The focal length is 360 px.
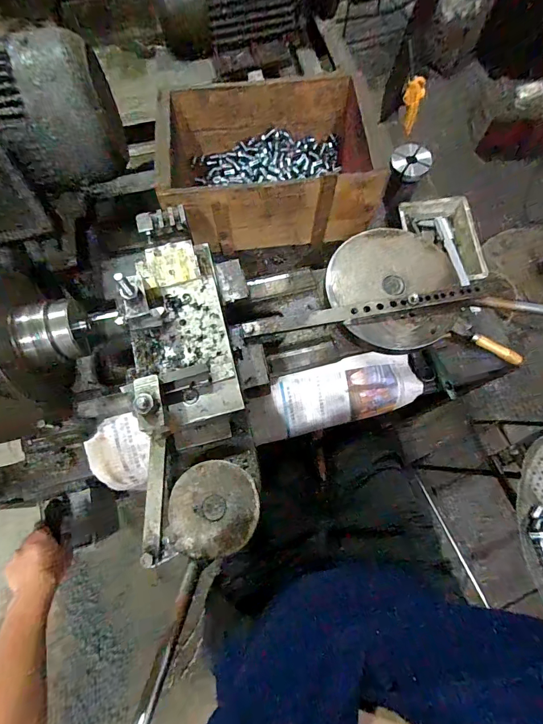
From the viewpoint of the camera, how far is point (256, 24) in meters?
0.728

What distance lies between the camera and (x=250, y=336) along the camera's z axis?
481mm

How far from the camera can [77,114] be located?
504 mm

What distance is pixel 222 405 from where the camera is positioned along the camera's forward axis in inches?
16.10

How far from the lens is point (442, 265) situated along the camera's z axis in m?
0.520

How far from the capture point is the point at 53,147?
52.2 cm

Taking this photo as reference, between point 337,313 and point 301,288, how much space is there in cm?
8.7

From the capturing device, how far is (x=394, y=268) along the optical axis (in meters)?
0.524

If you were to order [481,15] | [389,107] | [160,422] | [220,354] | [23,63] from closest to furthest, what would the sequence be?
[160,422] → [220,354] → [23,63] → [389,107] → [481,15]

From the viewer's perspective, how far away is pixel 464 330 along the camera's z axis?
624 millimetres

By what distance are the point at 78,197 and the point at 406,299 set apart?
56.5cm

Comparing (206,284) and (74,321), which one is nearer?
(74,321)

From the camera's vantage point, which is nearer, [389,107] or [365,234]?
[365,234]

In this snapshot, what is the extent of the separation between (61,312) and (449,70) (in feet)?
7.992

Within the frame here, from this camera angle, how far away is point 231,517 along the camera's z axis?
1.306 feet

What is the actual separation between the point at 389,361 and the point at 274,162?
1.443ft

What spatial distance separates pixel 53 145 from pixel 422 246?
0.550 metres

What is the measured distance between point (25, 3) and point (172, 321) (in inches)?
43.10

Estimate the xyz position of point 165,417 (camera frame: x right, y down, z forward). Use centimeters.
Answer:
(-11.7, 6.1, 40.4)

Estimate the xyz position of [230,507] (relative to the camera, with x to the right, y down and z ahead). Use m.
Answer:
(-0.045, 0.160, 0.400)

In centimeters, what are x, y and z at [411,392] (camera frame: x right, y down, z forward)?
(23.3, 5.1, 60.8)

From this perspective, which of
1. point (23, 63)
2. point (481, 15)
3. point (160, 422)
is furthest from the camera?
point (481, 15)
